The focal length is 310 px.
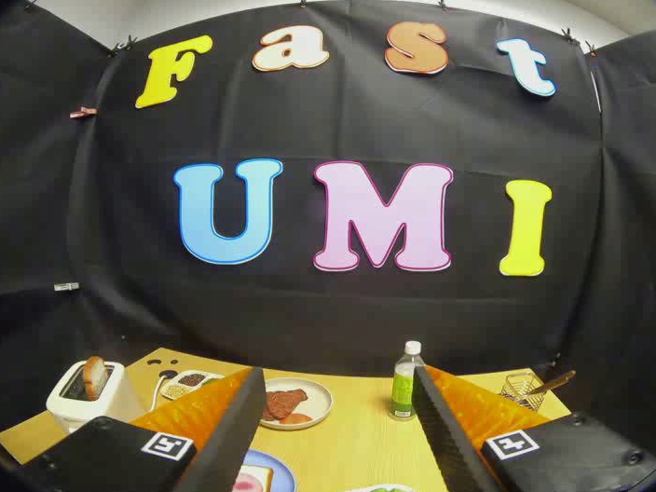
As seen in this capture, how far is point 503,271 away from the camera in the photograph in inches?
29.41

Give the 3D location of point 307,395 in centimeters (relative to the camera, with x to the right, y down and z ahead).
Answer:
(-5.2, 40.1, 63.7)

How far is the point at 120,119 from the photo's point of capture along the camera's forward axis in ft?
2.720

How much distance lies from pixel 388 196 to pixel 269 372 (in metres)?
0.634

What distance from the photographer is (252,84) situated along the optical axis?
0.769 metres

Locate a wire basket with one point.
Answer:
[522,387]

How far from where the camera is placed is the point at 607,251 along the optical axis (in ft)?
2.247

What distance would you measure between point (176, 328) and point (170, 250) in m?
0.302

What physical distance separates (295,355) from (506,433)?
80.9 centimetres

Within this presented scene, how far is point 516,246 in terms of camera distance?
739mm

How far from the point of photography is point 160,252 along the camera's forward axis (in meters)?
0.859

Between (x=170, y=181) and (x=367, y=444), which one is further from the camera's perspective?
(x=170, y=181)

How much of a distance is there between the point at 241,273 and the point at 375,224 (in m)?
0.392

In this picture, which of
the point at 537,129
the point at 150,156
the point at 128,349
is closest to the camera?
the point at 537,129

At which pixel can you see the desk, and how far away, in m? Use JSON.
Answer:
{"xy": [356, 452], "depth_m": 0.432}

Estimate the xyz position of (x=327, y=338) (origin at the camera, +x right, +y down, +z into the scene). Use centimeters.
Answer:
(-0.3, 28.8, 79.6)

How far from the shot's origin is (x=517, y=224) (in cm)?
73.5

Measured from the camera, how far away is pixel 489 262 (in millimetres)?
746

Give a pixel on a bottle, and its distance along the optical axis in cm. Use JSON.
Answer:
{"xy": [404, 383], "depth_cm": 50.1}

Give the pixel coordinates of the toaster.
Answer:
[84,406]

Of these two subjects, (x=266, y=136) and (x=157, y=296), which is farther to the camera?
(x=157, y=296)
